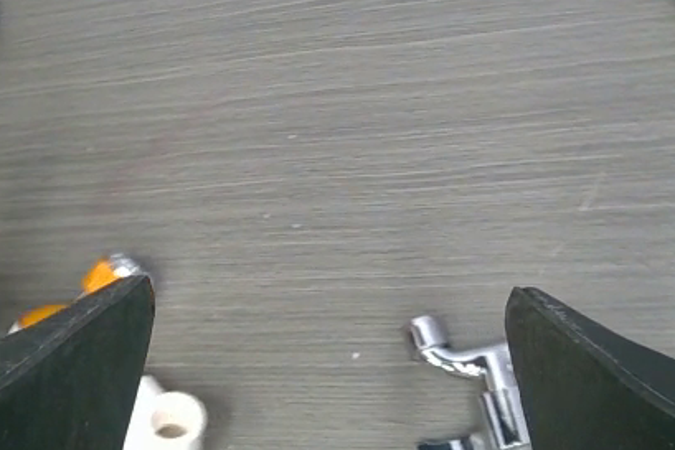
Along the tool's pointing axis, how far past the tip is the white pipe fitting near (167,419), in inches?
About 2.5 in.
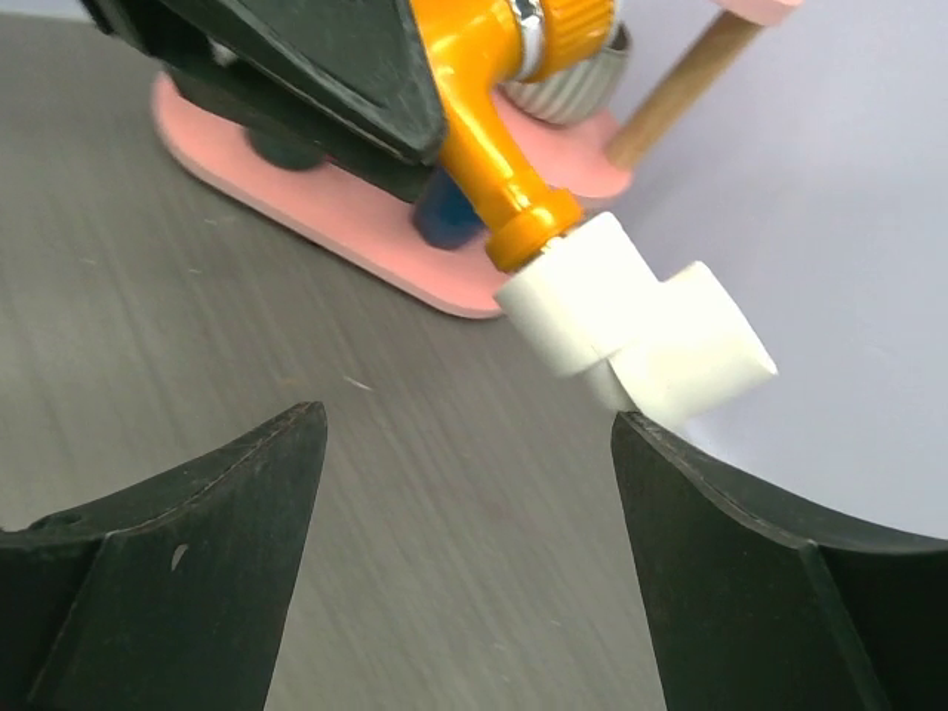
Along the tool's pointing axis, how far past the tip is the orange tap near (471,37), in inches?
About 2.8 in.
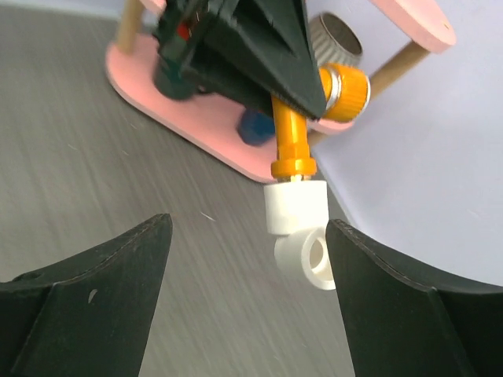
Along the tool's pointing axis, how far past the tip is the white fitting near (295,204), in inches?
About 0.9 in.
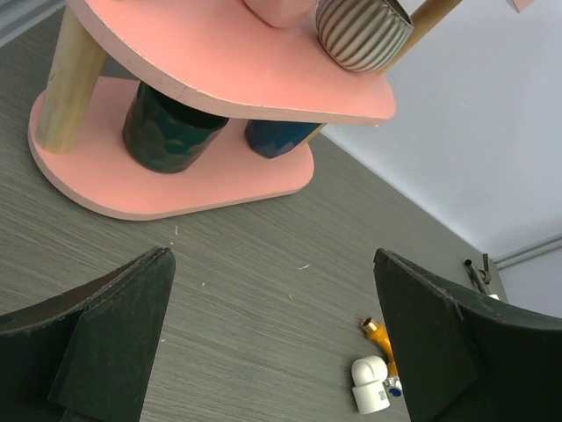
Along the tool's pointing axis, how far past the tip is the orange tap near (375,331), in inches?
About 3.8 in.
